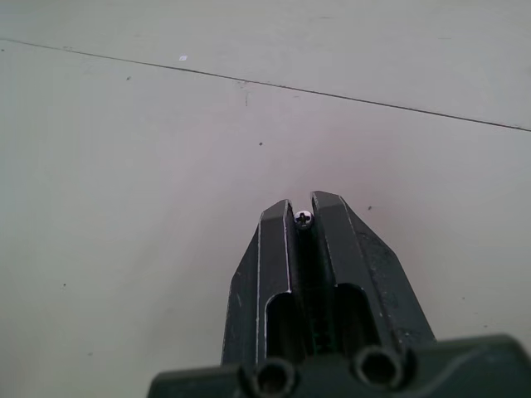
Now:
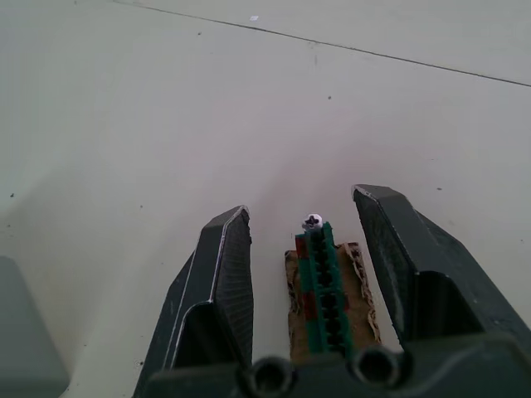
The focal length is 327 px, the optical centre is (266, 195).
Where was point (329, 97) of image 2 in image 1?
[260, 142]
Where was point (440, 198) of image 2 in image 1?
hidden
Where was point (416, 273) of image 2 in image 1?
on the gripper
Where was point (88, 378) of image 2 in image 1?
out of view
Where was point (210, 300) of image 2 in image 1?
on the gripper
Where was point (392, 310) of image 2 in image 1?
on the gripper
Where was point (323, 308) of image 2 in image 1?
moved
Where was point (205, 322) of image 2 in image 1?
on the gripper
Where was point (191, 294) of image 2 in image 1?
on the gripper
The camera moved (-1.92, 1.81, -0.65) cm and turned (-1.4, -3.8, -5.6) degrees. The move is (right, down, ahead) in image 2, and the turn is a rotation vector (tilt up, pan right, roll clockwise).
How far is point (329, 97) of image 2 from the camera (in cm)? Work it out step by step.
Match in image 1: (260, 142)
Lens distortion: small
Corrected for the turn = (260, 142) rotated by (1.4, 3.8, 5.6) degrees = (287, 134)
Shift in x = 287 - 329 = -42 px
Pixels from centre = 287 - 266 = 21 px
Depth = (focal length · move right - pixels from centre · move ahead) / shift = (327 · (-1.92) - 21 · (-0.65)) / (-42) = (-627.84 - (-13.65)) / (-42) = -614.19 / (-42) = 14.6 cm
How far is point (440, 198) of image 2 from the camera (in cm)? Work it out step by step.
Match in image 1: hidden, so can't triangulate
Estimated depth ≈ 10.7 cm
